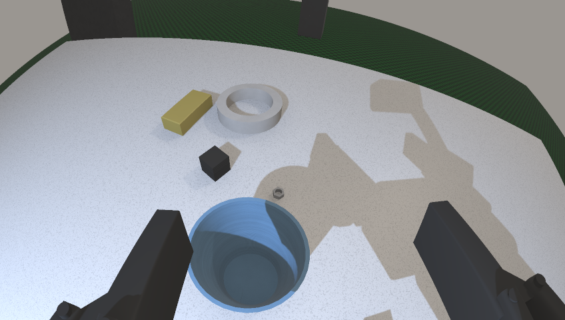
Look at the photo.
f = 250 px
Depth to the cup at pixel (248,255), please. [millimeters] Roughly 246 mm.
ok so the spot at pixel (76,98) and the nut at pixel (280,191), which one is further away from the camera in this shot The spot at pixel (76,98).
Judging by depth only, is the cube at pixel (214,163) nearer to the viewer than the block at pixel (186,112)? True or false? True.
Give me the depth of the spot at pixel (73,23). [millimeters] Roughly 1401 mm.
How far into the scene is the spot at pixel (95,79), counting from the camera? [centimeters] Roughly 45.7 cm.
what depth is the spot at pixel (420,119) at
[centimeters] Roughly 44.6 cm.
